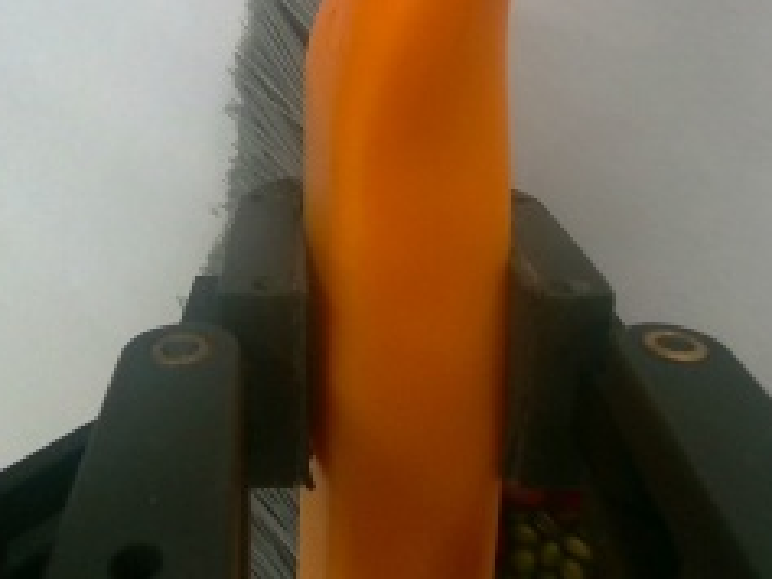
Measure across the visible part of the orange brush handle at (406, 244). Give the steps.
Physical size ≈ 2.2 cm
Opposite edges: (311, 236), (506, 254)
Size in pixels = √((506 − 311)² + (254 − 236)²) = 196 px
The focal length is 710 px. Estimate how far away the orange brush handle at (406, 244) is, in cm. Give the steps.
Distance = focal length × physical size ÷ size in pixels = 710 × 2.2 ÷ 196 = 8.0 cm
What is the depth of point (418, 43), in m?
0.069
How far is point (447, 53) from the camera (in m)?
0.070
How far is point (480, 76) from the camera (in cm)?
7.2
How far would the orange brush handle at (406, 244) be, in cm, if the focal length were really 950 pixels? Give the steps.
Distance = focal length × physical size ÷ size in pixels = 950 × 2.2 ÷ 196 = 10.7 cm
